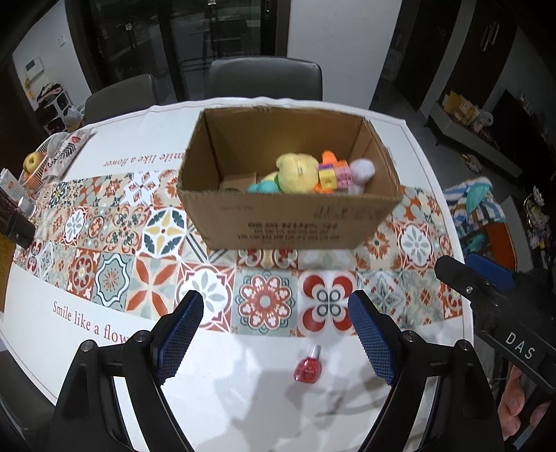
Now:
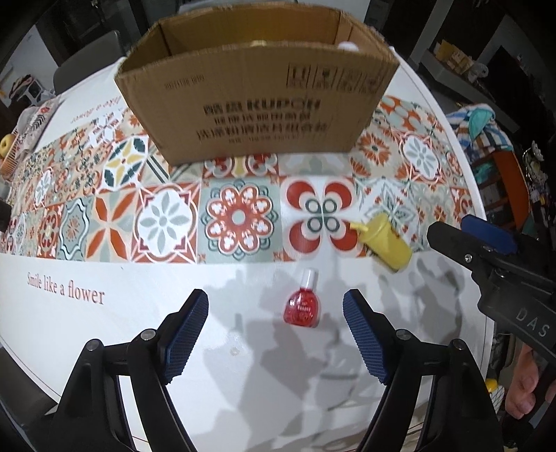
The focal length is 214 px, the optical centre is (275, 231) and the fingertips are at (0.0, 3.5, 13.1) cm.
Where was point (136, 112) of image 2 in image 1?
[191, 217]
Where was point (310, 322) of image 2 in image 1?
[313, 380]
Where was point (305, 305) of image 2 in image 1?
[310, 368]
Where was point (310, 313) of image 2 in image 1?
[313, 374]
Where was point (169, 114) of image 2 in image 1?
[219, 222]
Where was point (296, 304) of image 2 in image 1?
[304, 367]
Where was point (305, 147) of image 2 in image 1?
[320, 246]
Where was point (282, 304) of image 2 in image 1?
[293, 367]
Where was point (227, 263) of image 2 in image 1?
[254, 335]
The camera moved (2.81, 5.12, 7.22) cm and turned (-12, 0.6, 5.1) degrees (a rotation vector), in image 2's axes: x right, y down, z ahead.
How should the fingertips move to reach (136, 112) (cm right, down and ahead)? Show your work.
Match in image 1: (191, 217)
Lens distortion: too large to triangulate
Depth ~ 14.0 cm
Right of the camera ~ -12.4 cm
Down from the camera ~ -10.8 cm
Offset = (right, down, depth) - fingertips = (-12.4, -10.8, 14.0) - (0.0, 3.5, 13.1) = (-12.4, -14.3, 0.9) cm
Would the fingertips close on that exact spot? no
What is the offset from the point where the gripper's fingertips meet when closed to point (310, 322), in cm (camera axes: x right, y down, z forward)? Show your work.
Match in image 1: (313, 380)
Lens distortion: too large to triangulate
Depth ~ 19.5 cm
Right of the camera ~ 3.5 cm
Down from the camera ~ 8.8 cm
Offset = (right, down, depth) - fingertips = (3.5, 8.8, 19.5) - (0.0, 3.5, 13.1) = (3.5, 5.3, 6.4) cm
Would the fingertips close on that exact spot? no
